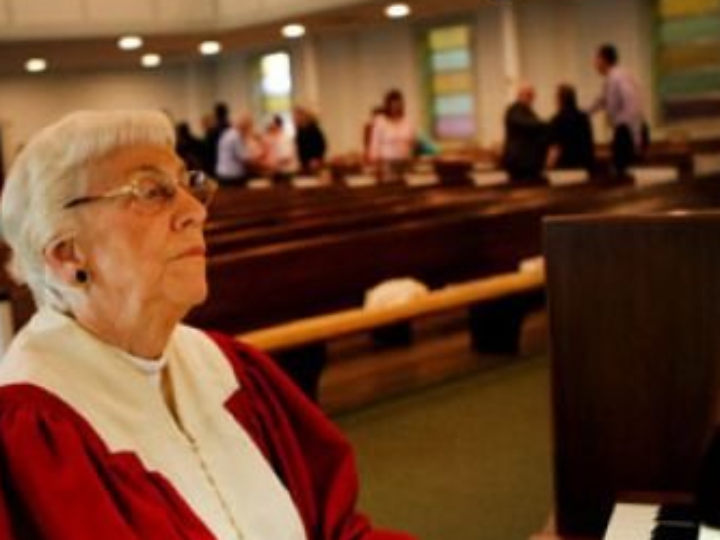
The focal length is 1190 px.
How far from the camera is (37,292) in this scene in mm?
1804

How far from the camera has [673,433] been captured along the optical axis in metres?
2.62

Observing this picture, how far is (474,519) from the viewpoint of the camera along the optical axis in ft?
13.9

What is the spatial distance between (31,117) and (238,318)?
17005 millimetres

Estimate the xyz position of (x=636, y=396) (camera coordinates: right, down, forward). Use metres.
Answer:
(0.60, 0.27, 2.64)

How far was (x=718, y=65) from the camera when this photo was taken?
52.3ft

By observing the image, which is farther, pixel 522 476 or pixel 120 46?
pixel 120 46

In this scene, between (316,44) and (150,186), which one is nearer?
(150,186)

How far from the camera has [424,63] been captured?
755 inches

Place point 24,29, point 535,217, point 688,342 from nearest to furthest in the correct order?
1. point 688,342
2. point 535,217
3. point 24,29

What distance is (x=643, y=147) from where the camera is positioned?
1193 centimetres

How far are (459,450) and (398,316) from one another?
1090mm

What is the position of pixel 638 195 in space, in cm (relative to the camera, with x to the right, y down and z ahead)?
(116, -31, 512)

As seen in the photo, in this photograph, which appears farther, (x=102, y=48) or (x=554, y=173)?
(x=102, y=48)

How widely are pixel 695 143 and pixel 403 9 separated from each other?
5138 mm

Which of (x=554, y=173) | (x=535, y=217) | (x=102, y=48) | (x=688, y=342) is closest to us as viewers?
(x=688, y=342)

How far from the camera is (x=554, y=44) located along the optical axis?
1720 centimetres

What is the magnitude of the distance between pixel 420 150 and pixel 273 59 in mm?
6871

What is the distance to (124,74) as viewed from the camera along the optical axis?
22.6 m

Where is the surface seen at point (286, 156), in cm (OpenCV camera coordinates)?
(-98, -150, 1581)

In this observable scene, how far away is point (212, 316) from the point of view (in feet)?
18.0

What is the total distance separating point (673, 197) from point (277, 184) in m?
9.92

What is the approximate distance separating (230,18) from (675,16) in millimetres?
6055
